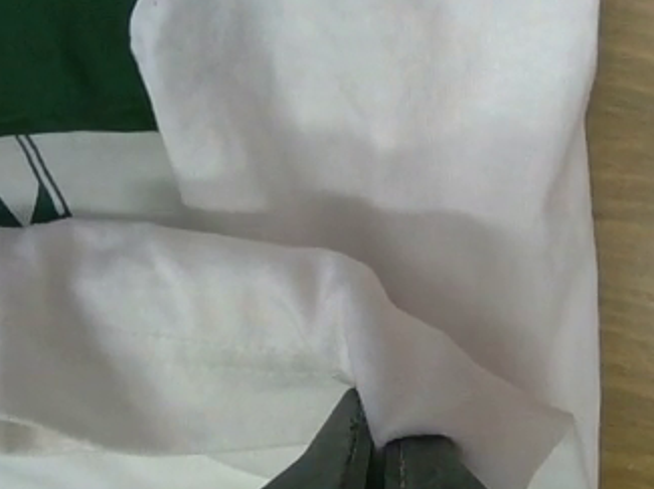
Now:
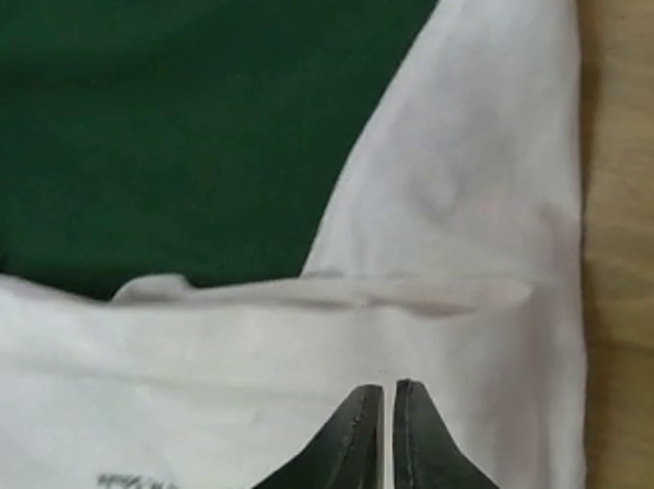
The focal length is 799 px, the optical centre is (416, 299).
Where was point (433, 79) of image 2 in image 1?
moved
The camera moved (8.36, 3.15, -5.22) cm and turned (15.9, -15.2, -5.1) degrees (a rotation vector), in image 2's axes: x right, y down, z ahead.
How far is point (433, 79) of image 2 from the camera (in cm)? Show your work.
In image 1: it moved, so can't triangulate
Depth by eye ≈ 18.3 cm
